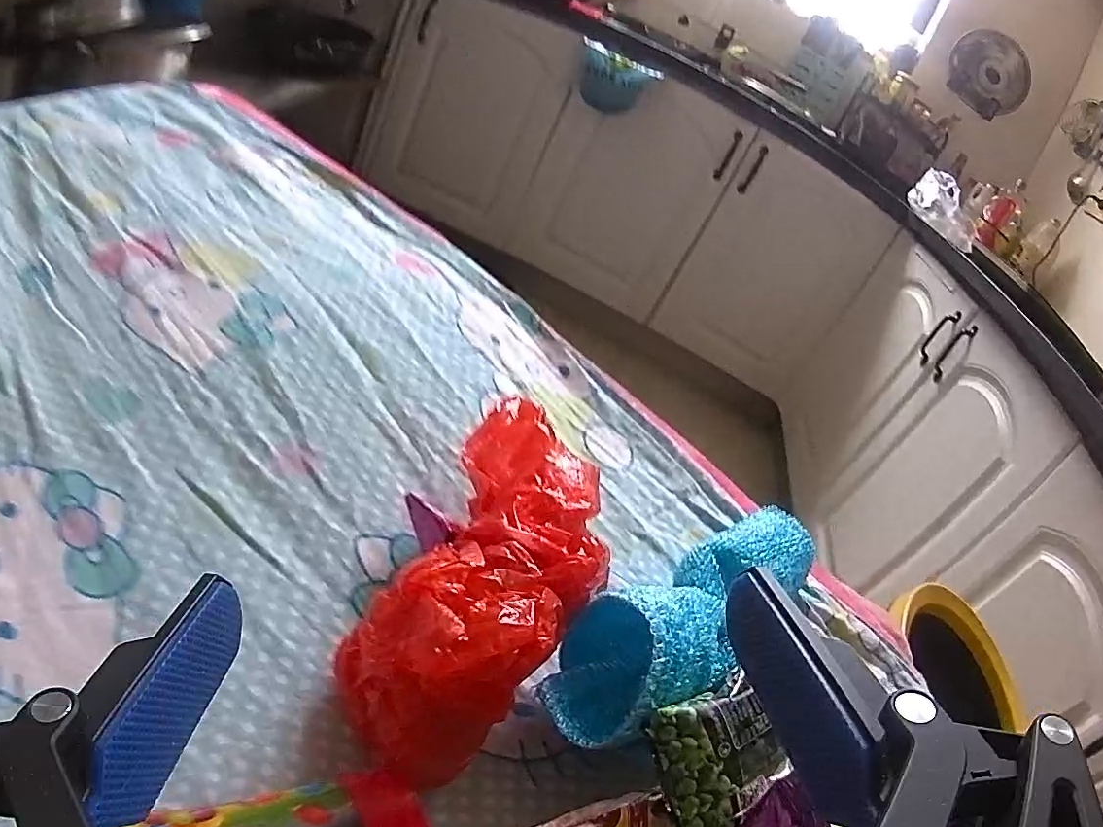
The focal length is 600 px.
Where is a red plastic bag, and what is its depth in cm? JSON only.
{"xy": [440, 650], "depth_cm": 13.5}
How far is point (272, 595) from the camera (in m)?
0.183
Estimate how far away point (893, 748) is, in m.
0.058
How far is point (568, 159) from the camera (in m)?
1.283
